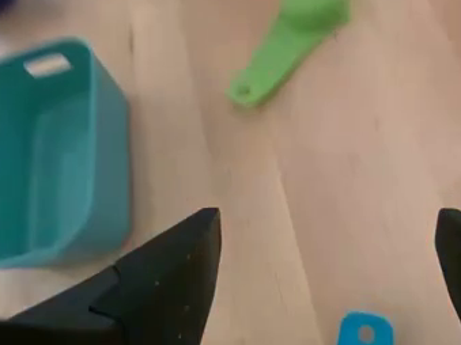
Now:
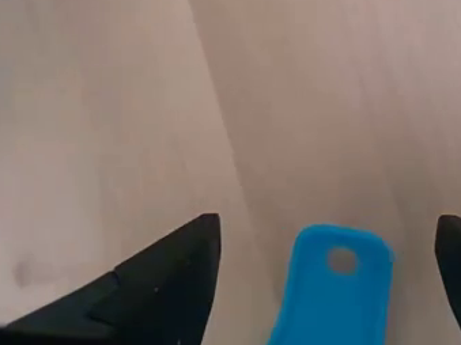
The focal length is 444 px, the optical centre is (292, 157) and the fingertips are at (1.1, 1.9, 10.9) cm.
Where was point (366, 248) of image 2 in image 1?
[379, 325]
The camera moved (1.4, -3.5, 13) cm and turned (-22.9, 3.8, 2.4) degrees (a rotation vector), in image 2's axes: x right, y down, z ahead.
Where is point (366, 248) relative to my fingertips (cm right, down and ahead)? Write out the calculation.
Same point in image 1: (379, 325)
Lens distortion: small
Without the rotation = (379, 325) rotated by (22.9, -3.8, -2.4) degrees = (347, 137)
Parallax in y = 137 − 248 = -111 px
Pixels from centre = 137 − 157 = -20 px
Depth = (focal length × move down − pixels from centre × move ahead) ÷ parallax = (444 × (-3.5) − (-20) × 13) ÷ (-111) = (-1554 − (-260)) ÷ (-111) = -1294 ÷ (-111) = 11.7 cm
Right of the camera = (x − centre x) × depth ÷ focal length = (366 − 292) × 11.7 ÷ 444 = 1.9 cm
Down from the camera = (y − centre y) × depth ÷ focal length = (248 − 157) × 11.7 ÷ 444 = 2.4 cm
From the fingertips = (right, down, depth) − fingertips = (1.9, 2.4, 11.7) − (1.1, 1.9, 10.9) = (0.8, 0.5, 0.8) cm
Would the fingertips close on that exact spot? yes
